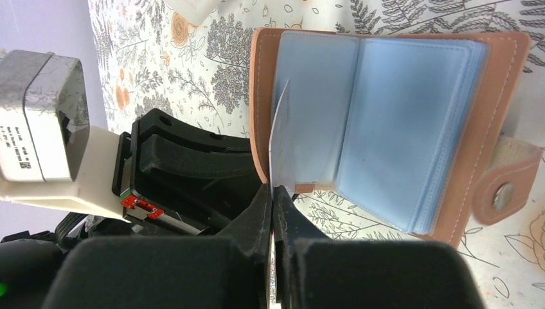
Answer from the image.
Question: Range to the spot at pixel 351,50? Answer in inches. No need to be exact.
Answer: Estimated at 6 inches.

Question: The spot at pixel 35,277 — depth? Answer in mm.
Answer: I'd say 135 millimeters.

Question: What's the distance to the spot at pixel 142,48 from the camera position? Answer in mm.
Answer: That's 404 millimeters.

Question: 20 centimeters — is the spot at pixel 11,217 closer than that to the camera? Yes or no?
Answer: no

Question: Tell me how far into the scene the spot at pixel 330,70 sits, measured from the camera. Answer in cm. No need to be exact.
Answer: 15 centimeters.

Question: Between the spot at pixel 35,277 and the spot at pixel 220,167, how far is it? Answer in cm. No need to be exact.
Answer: I'd say 10 centimeters.

